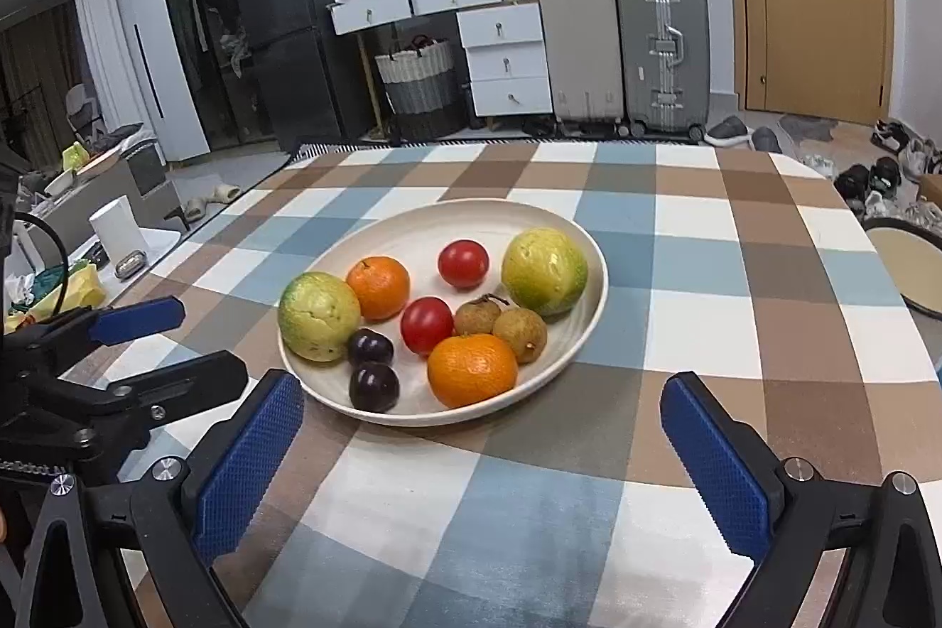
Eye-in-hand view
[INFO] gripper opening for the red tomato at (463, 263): 1.2 inches
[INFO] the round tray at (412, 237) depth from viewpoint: 13.0 inches
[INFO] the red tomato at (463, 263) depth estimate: 10.5 inches
